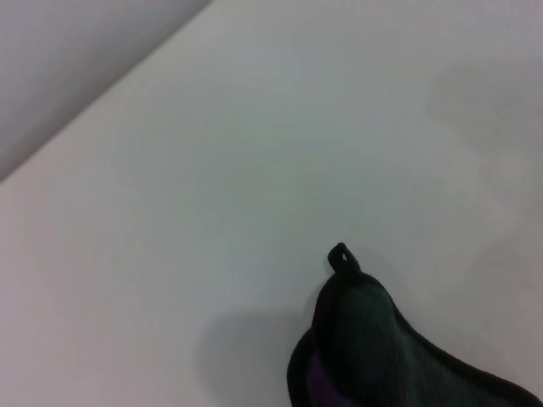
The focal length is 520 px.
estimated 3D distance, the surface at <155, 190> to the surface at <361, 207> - 12cm
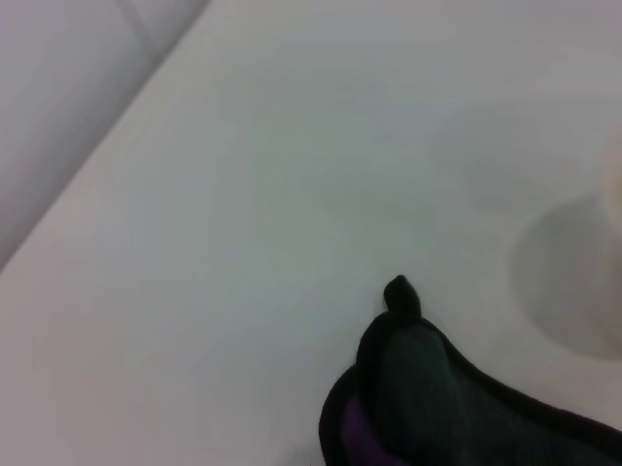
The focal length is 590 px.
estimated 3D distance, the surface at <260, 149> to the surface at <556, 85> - 15cm
